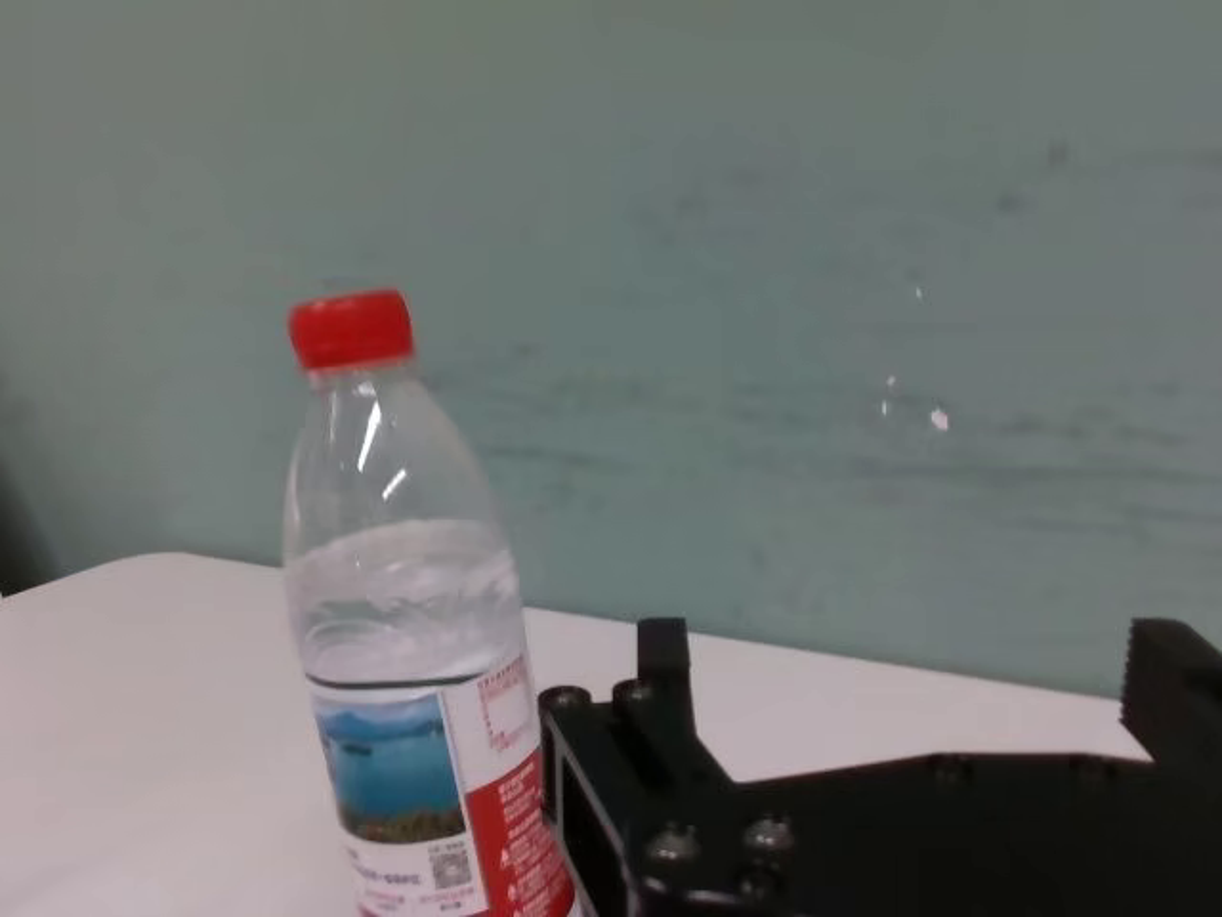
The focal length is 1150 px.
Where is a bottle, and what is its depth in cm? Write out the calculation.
Position in the image: (401, 577)
Opposite edges: (295, 634), (517, 594)
Size in the image = sqrt((517 - 295)^2 + (634 - 594)^2) = 226 px
Physical size: about 6.1 cm
Distance = focal length * physical size / size in the image = 1150 * 6.1 / 226 = 31.0 cm
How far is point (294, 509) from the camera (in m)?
0.314
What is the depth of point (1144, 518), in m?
0.476
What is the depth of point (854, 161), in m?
0.509
